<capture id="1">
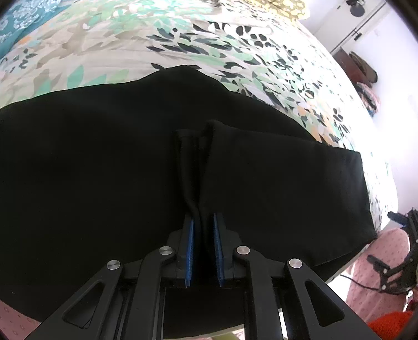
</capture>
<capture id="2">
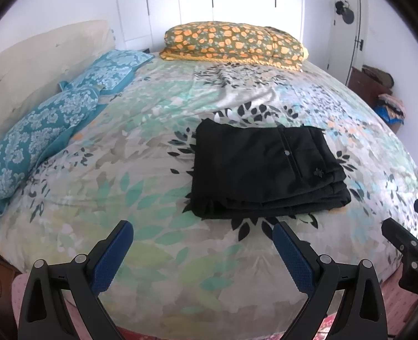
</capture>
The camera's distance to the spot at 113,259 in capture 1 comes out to 96 mm.
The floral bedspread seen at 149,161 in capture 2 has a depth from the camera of 374 mm.
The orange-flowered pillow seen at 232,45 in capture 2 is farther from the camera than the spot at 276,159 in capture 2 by 524 mm.
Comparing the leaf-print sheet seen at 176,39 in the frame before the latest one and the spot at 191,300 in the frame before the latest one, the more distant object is the leaf-print sheet seen at 176,39 in the frame before the latest one.
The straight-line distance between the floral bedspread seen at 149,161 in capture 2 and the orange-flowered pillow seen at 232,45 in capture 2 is 903 mm.
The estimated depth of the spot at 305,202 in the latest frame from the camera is 250 mm.
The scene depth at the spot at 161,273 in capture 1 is 64 mm.
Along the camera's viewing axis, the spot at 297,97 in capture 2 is 585 mm out.
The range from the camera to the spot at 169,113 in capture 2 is 515 mm.
